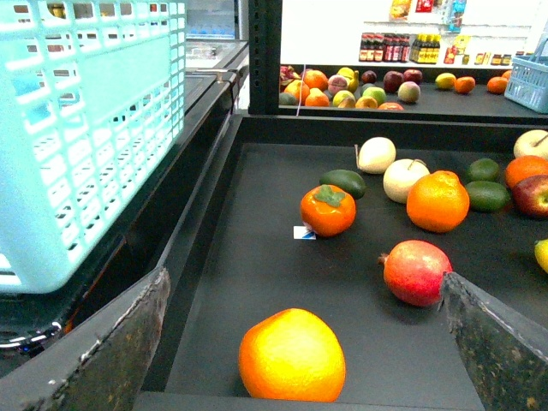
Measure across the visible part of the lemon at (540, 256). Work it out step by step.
True span ≈ 4.2 cm
Opposite edges: (540, 240), (540, 267)
Apparent span = 267 − 240 = 27 px
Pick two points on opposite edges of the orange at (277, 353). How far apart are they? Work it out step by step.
True span ≈ 9.7 cm
Opposite edges: (239, 352), (344, 357)
Apparent span = √((344 − 239)² + (357 − 352)²) = 105 px
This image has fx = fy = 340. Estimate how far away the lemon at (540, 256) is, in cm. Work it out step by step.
Distance from the camera = focal length × true span ÷ apparent span = 340 × 4.2 ÷ 27 = 52.9 cm
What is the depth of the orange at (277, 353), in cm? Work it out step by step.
Distance from the camera = focal length × true span ÷ apparent span = 340 × 9.7 ÷ 105 = 31.4 cm
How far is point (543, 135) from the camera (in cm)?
76.9
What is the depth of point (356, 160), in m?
0.814
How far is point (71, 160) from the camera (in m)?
0.221
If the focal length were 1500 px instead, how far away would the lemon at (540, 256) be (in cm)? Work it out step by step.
Distance from the camera = focal length × true span ÷ apparent span = 1500 × 4.2 ÷ 27 = 233.3 cm
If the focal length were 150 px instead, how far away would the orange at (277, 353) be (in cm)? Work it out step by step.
Distance from the camera = focal length × true span ÷ apparent span = 150 × 9.7 ÷ 105 = 13.9 cm
